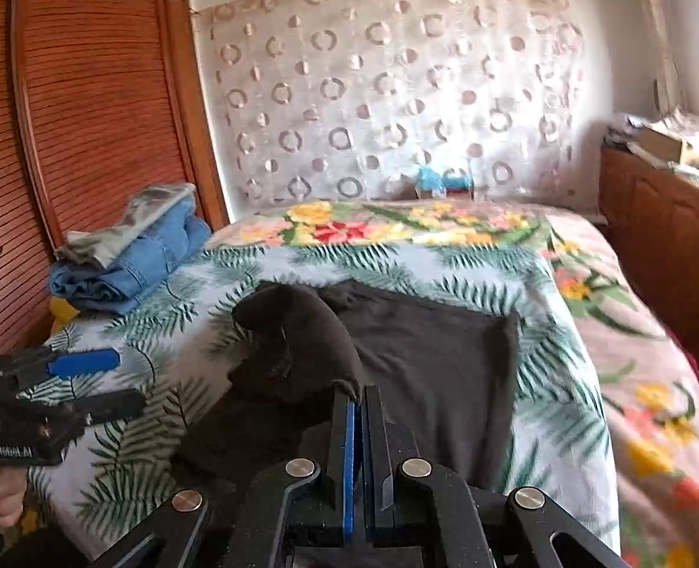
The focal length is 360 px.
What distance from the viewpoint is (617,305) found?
67.4 cm

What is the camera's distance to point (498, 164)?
6.270ft

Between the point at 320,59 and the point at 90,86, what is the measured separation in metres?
1.43

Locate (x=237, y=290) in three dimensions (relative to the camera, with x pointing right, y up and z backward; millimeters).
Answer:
(-126, -6, -406)

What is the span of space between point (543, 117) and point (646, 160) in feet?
2.16

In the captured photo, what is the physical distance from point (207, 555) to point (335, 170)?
2254mm

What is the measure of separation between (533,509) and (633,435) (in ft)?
1.78

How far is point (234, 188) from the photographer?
7.870 feet

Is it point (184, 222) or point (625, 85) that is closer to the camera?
point (184, 222)

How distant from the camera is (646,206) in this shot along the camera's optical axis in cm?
128.9

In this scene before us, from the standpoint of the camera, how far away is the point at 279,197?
2343mm

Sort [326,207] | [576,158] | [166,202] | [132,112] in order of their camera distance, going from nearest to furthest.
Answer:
[166,202], [132,112], [326,207], [576,158]

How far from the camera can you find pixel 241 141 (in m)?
2.24

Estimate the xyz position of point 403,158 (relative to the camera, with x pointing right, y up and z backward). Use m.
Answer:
(0.312, 0.732, -2.063)

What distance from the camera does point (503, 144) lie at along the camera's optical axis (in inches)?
73.21

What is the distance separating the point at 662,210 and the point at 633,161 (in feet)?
1.15

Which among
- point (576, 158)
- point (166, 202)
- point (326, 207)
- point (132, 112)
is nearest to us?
point (166, 202)

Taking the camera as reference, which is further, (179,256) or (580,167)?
(580,167)

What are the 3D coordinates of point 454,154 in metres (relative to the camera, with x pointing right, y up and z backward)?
(0.594, 0.749, -1.976)

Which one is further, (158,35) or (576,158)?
(576,158)

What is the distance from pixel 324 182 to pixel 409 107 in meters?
0.69

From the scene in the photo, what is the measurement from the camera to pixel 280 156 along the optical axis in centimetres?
222.7

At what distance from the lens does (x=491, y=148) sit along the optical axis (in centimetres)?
189.0
